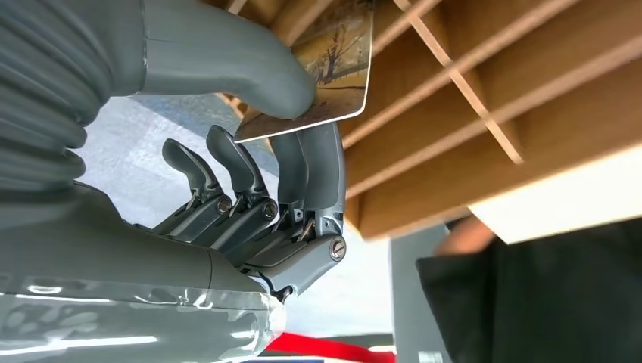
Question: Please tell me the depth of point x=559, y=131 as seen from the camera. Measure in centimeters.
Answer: 13.8

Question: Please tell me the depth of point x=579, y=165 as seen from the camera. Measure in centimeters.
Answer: 12.8

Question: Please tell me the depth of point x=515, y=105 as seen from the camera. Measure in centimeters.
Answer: 12.7

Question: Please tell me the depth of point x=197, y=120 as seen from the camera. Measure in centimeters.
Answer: 121.3

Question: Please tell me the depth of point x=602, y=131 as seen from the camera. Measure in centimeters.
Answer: 12.6

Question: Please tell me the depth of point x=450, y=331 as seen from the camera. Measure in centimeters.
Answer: 58.2

